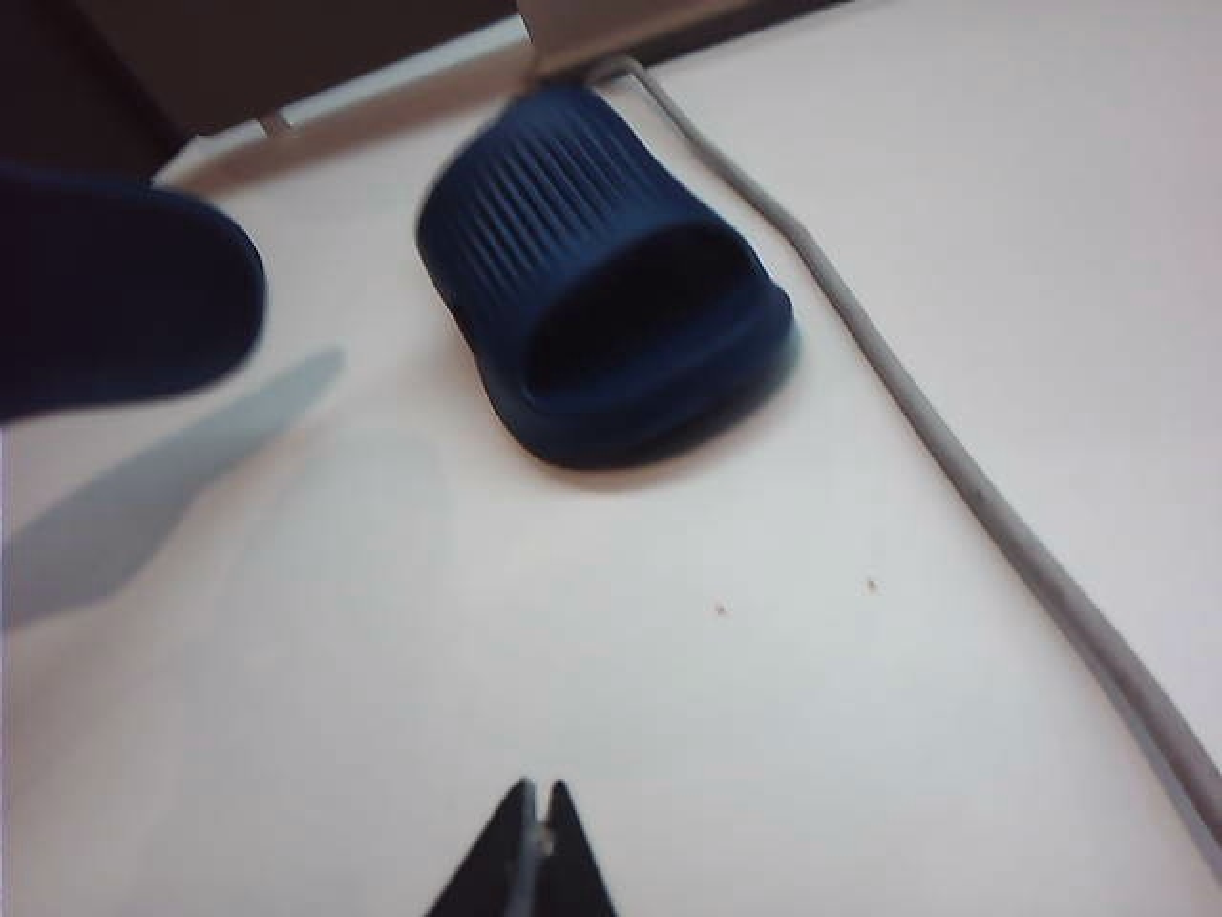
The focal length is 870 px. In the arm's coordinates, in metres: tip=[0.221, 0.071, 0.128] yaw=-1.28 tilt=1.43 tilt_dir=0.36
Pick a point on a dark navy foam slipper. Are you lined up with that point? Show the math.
Dark navy foam slipper: at (613, 306)
Where the gripper would land if it went straight down: below the image
Offset right in the image ~ -0.032 m
Offset up in the image ~ 0.235 m
Image right, in the arm's axes = (cos(yaw), sin(yaw)) = (cos(-1.28), sin(-1.28)) = (0.287, -0.958)
Image up, in the arm's axes = (-sin(yaw), cos(yaw)) = (0.958, 0.287)
Move = offset right * image right + offset up * image up = -0.032 * (0.287, -0.958) + 0.235 * (0.958, 0.287) = (0.216, 0.098) m
New position = tip + move = (0.221, 0.071) + (0.216, 0.098) = (0.437, 0.169) m
Distance to move = sqrt(0.216**2 + 0.098**2) = 0.237 m
Lined up (within 0.02 m)? 0.237 >= 0.02, so no
